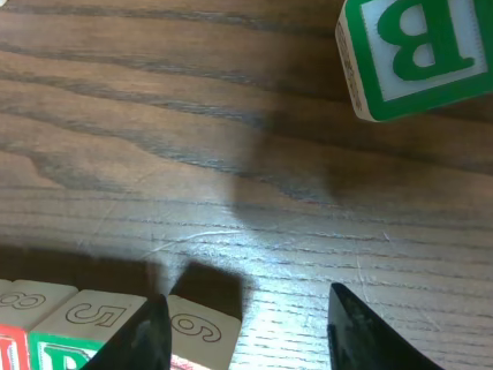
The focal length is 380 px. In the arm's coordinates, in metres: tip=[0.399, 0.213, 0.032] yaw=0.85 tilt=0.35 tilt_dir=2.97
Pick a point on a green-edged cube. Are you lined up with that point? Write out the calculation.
Green-edged cube: at (82, 325)
Going straight down, the gripper lands at: (259, 269)
Offset right in the image ≈ -0.056 m
Offset up in the image ≈ -0.016 m
Image right, in the arm's axes = (cos(yaw), sin(yaw)) = (cos(0.85), sin(0.85)) = (0.660, 0.751)
Image up, in the arm's axes = (-sin(yaw), cos(yaw)) = (-0.751, 0.660)
Move = offset right × image right + offset up × image up = -0.056 × (0.660, 0.751) + (-0.016) × (-0.751, 0.660) = (-0.025, -0.053) m
Goal = tip + move = (0.399, 0.213) + (-0.025, -0.053) = (0.374, 0.160) m
Distance to move = √((-0.025)² + (-0.053)²) = 0.059 m
Lined up (within 0.02 m)? 0.059 ≥ 0.02, so no
